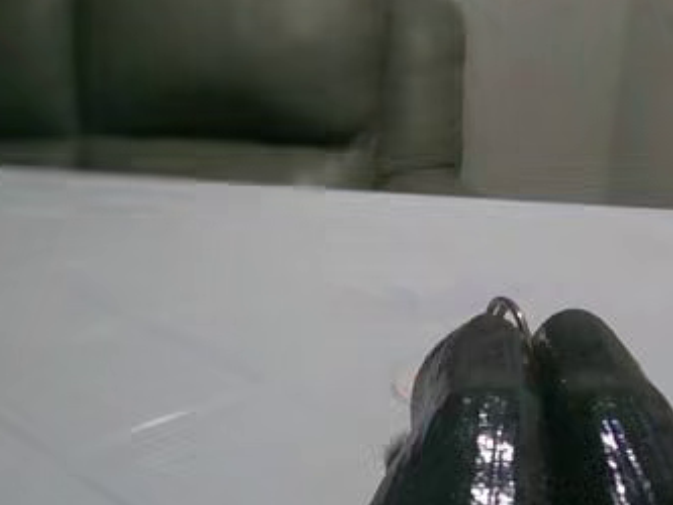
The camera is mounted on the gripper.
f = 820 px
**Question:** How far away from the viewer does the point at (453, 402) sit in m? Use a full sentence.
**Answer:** The range from the camera to the point at (453, 402) is 0.071 meters.

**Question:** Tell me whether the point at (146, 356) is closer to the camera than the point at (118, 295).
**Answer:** yes

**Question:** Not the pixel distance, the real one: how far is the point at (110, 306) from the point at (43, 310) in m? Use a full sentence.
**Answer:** Measured point to point, the point at (110, 306) and the point at (43, 310) are 0.035 meters apart.

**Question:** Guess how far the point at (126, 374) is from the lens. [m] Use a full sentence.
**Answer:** The point at (126, 374) sits 0.420 meters from the camera.

